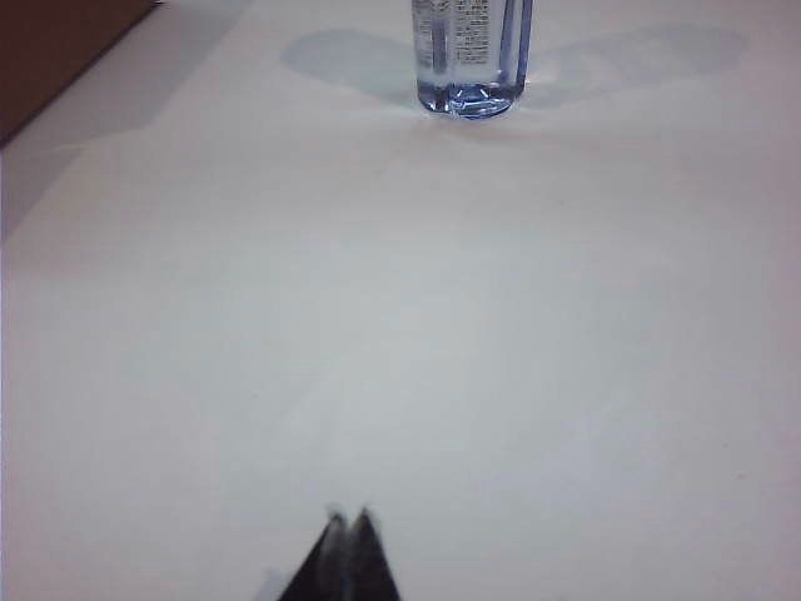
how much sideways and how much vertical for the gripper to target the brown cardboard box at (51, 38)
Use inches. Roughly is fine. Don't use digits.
Left nine inches, then up one inch.
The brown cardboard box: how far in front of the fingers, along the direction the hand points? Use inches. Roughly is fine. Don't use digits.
Thirteen inches.
